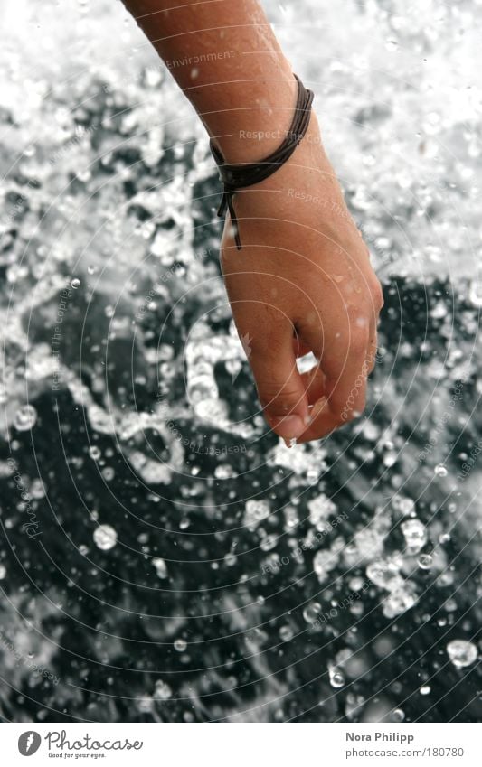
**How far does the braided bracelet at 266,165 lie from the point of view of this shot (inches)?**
~19.7 in

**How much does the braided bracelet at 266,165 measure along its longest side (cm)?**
~7.3 cm

